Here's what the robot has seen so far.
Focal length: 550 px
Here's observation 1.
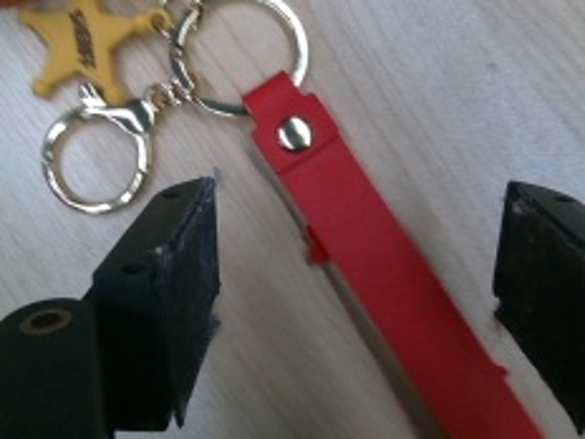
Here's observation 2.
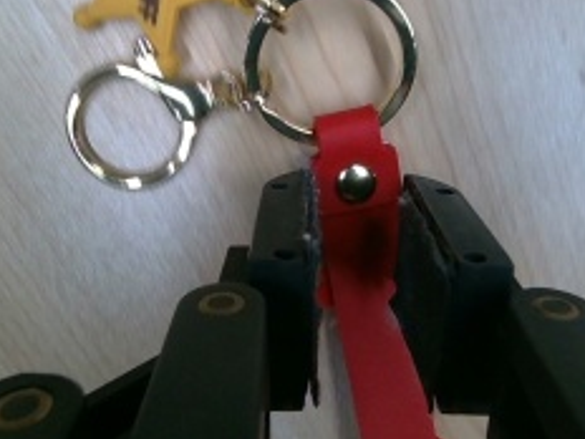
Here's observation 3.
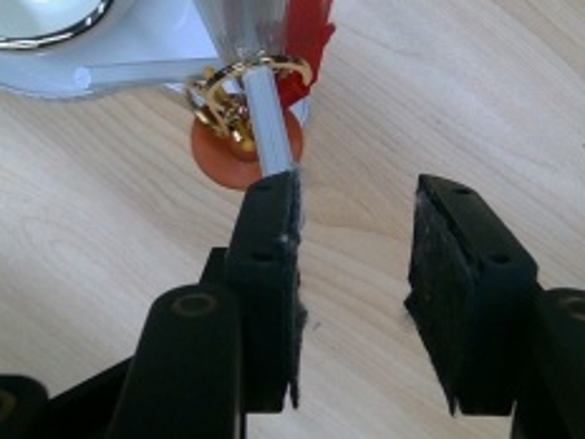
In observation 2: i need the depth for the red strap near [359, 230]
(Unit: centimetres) 9.4 cm
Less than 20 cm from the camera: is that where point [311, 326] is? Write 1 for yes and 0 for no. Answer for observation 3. 0
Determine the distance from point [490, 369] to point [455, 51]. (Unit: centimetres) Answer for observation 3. 28.9 cm
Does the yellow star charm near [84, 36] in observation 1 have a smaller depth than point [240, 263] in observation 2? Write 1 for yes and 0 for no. 0
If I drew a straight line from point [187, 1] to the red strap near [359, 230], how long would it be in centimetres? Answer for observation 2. 5.2 cm
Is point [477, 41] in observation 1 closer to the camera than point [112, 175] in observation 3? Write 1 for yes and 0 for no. 1
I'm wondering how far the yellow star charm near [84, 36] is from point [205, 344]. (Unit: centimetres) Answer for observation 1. 7.5 cm
